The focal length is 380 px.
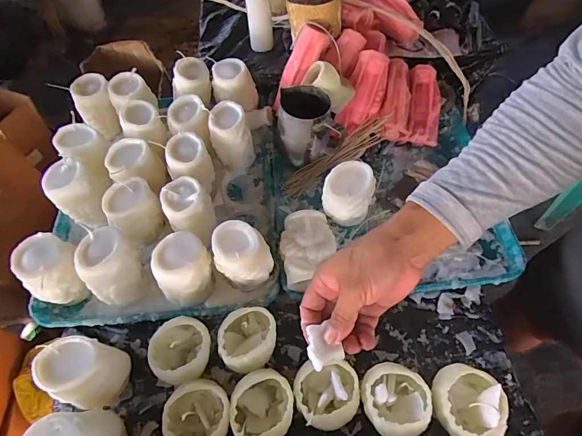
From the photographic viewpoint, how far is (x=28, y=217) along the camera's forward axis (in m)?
1.017

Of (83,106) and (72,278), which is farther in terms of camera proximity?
(83,106)

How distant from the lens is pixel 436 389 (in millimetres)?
420

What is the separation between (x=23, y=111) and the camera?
1364mm

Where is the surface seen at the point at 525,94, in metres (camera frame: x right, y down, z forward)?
(0.221, -0.117, 0.361)

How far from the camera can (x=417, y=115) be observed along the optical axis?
25.87 inches

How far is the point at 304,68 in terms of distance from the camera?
64.1cm

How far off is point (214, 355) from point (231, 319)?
3.05 inches

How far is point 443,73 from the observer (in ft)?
2.483

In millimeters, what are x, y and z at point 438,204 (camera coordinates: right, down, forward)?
(137, -13, 355)

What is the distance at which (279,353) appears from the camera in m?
0.510

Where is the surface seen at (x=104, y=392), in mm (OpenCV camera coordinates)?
(-210, 196, 430)

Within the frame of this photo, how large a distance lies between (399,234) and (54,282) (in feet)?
1.382

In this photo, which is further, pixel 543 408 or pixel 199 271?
pixel 543 408

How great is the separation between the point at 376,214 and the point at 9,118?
138.6cm

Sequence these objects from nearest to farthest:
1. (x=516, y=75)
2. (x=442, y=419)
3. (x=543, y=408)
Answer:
(x=442, y=419), (x=543, y=408), (x=516, y=75)

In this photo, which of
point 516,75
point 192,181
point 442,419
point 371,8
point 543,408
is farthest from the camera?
point 516,75

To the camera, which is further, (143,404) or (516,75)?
(516,75)

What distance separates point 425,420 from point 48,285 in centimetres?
46.7

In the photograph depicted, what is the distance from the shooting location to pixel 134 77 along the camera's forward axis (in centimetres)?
64.0

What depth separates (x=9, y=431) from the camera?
816 mm

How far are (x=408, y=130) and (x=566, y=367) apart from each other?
0.914m

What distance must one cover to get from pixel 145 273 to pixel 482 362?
47.4 cm
